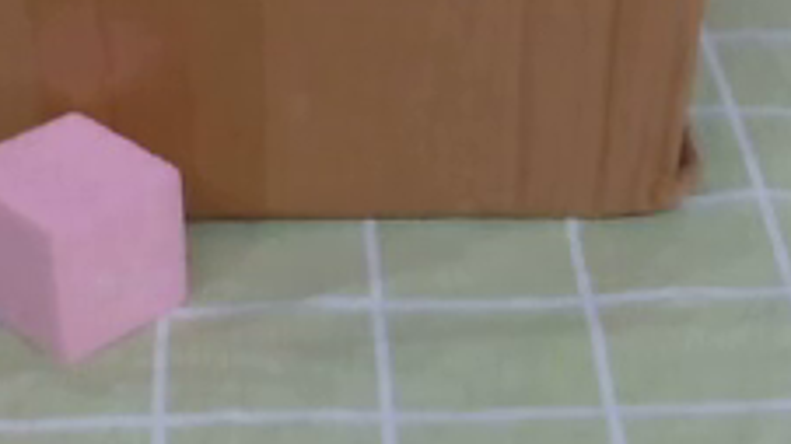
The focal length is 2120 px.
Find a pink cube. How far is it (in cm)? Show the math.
Position in the image: (71, 215)
Edge pixels: (30, 134), (117, 337)
Size in pixels = sqrt((117 - 30)^2 + (337 - 134)^2) = 221 px
Real size: about 4.9 cm
Distance from the camera = focal length * real size / size in pixels = 2120 * 4.9 / 221 = 47.0 cm
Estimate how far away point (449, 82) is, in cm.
48.7
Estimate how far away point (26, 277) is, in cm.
46.2
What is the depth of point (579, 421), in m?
0.460
